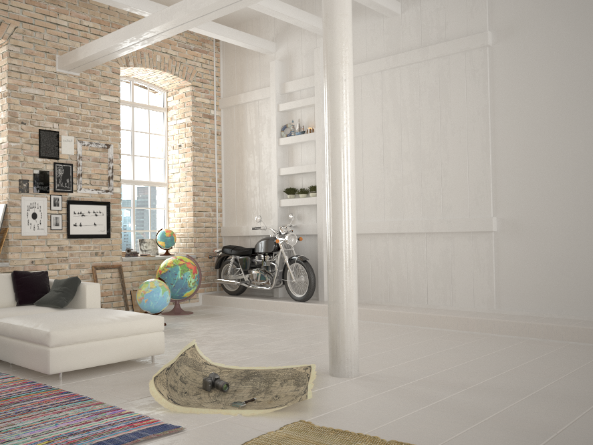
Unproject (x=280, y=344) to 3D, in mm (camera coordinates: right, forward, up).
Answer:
(-171, 6240, -1273)

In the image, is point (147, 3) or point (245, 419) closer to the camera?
point (245, 419)

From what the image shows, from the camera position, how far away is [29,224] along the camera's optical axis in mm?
7514

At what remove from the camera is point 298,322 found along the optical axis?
25.8 ft

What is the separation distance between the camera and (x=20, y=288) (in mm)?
5954

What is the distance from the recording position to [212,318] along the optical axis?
8247mm

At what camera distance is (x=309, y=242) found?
9196mm

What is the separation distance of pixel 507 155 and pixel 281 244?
10.7 ft

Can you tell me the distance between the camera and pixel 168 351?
5822mm

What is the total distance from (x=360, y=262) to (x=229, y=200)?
2.79 m

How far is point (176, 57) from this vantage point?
961 cm

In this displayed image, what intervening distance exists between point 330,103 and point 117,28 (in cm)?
525

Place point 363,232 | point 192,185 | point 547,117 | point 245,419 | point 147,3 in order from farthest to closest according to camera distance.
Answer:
point 192,185 → point 363,232 → point 147,3 → point 547,117 → point 245,419

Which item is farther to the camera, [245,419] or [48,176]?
[48,176]

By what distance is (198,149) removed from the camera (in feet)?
32.6

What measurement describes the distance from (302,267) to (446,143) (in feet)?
8.64

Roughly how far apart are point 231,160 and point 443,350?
5.48 metres

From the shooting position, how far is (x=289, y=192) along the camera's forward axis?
929 centimetres

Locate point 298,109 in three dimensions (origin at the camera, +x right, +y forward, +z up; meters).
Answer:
(0.02, 9.35, 1.75)

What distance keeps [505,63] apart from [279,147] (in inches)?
137

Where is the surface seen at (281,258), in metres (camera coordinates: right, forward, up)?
(-0.23, 9.08, -0.54)

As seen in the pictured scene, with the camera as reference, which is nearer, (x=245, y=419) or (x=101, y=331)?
(x=245, y=419)

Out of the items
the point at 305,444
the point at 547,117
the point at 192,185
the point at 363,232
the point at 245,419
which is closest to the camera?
the point at 305,444
